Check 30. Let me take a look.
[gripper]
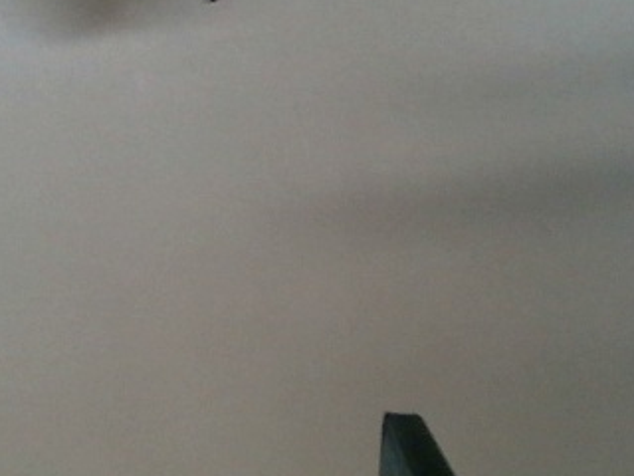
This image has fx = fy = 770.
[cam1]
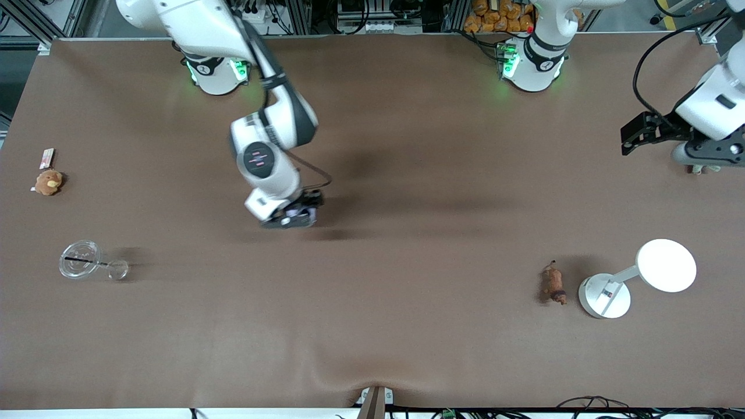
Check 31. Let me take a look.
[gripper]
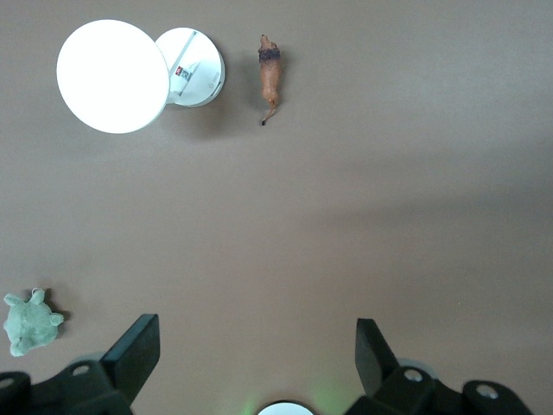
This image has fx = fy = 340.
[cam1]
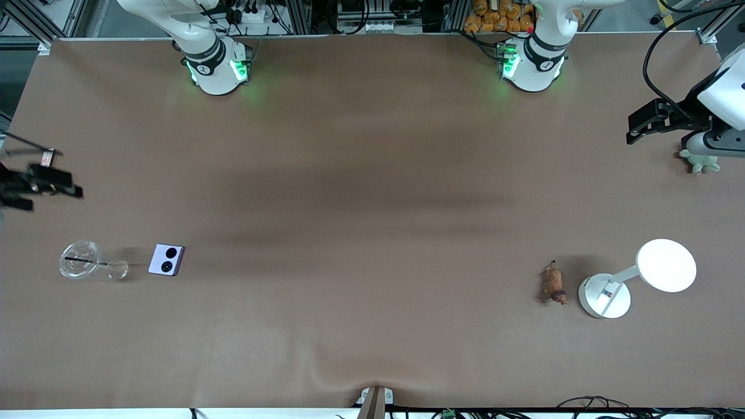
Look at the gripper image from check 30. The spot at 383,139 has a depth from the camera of 588 mm.
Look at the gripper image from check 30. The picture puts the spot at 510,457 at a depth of 667 mm.
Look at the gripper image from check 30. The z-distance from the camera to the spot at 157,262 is 601 mm.
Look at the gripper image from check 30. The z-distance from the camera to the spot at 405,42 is 570 mm.
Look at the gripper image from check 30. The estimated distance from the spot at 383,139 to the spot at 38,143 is 264 mm.
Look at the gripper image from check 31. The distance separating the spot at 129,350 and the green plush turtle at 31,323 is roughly 673 mm.
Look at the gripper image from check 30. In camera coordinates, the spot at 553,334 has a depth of 640 mm.
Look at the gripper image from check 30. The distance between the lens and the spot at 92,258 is 596 mm.
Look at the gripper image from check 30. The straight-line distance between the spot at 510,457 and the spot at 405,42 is 345 mm.
